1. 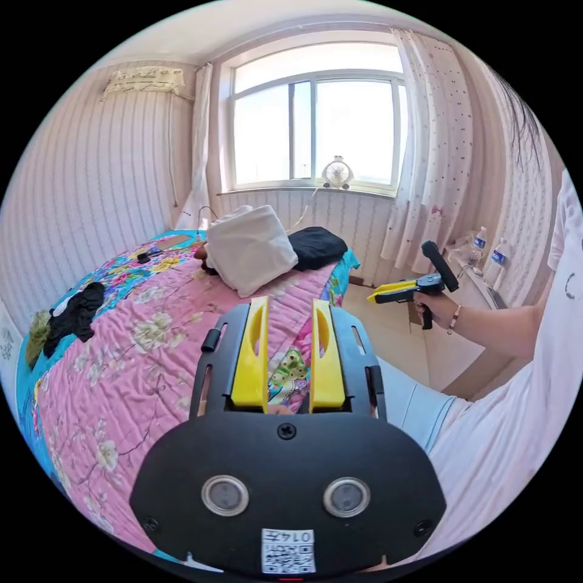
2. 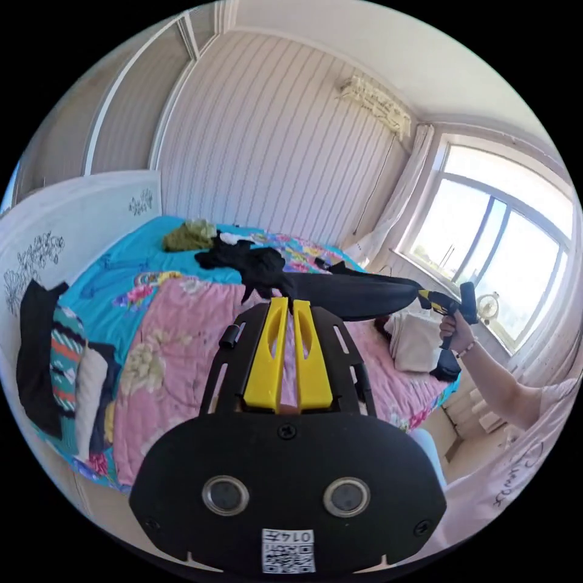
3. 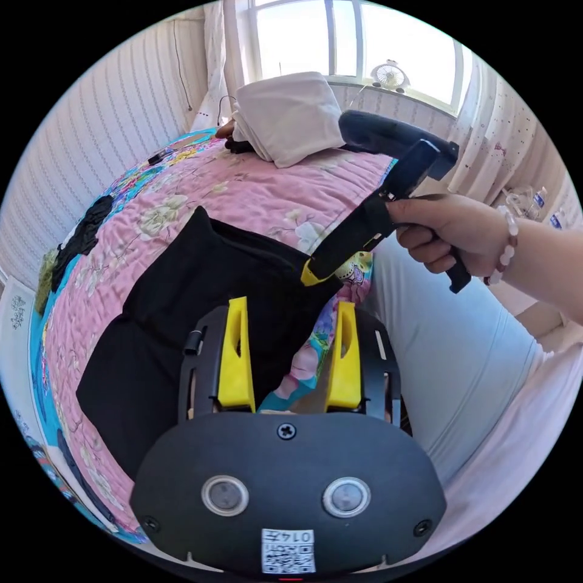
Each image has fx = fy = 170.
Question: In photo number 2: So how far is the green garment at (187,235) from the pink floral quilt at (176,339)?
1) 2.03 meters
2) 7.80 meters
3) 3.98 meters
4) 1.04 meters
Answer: 4)

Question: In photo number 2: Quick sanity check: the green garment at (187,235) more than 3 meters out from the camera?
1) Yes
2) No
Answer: 2)

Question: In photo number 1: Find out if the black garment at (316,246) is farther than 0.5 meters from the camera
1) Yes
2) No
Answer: 1)

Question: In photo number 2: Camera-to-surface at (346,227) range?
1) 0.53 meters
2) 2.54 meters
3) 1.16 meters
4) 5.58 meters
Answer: 2)

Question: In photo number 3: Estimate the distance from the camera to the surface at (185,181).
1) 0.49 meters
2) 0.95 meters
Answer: 1)

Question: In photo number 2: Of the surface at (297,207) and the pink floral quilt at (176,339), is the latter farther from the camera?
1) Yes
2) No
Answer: 2)

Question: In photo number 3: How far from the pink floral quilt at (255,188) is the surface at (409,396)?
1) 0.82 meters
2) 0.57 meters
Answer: 2)

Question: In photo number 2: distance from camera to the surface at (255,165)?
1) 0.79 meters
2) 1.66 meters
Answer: 2)

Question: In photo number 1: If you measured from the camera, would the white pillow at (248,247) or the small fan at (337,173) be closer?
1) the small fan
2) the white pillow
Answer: 2)

